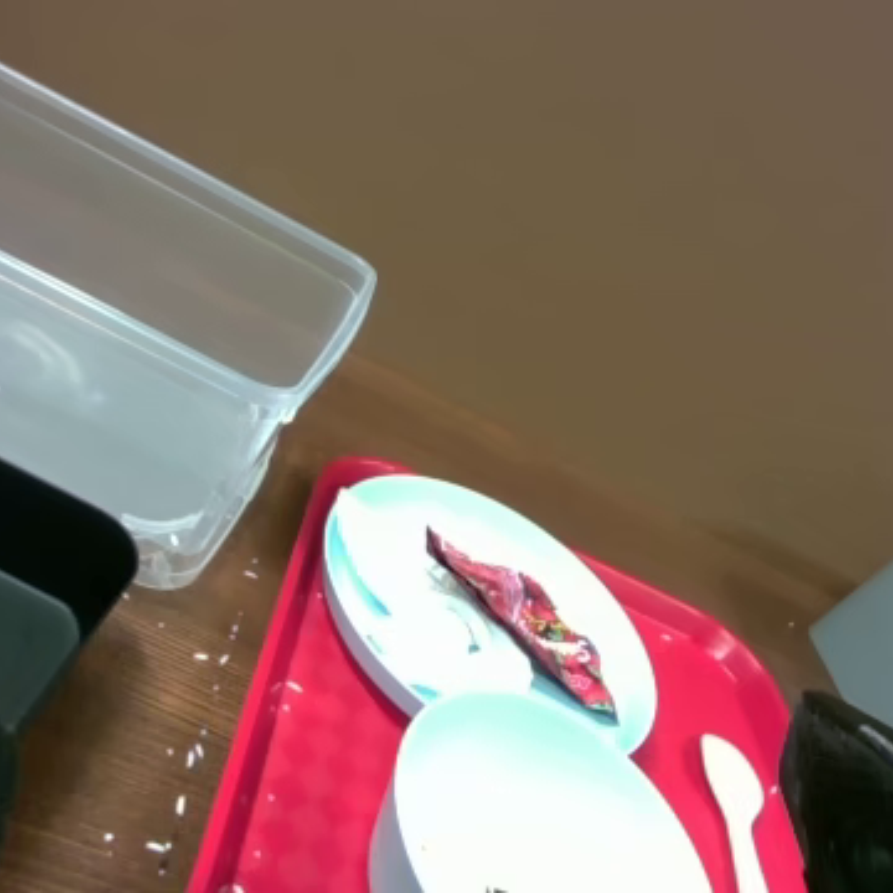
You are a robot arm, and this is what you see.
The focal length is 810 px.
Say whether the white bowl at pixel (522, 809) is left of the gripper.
No.
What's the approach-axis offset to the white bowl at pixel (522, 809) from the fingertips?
14 cm.
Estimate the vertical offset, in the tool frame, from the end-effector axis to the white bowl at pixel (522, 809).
Down by 18 cm.
